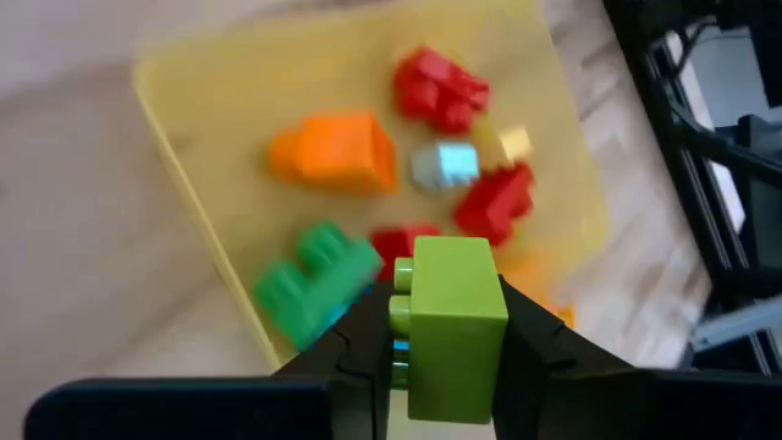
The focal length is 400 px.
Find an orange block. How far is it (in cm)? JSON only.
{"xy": [335, 154], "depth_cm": 19.4}
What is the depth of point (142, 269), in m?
0.186
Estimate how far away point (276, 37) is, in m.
0.233
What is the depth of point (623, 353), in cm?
40.4
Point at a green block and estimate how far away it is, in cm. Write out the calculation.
Position in the image: (302, 300)
Edge pixels: (275, 323), (356, 239)
Size in pixels = sqrt((356 - 275)**2 + (323 - 239)**2) = 117 px
Actual size ~ 5.9 cm
Depth = focal length * actual size / size in pixels = 400 * 5.9 / 117 = 20.2 cm
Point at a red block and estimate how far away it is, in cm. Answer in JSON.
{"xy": [497, 201], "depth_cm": 27.3}
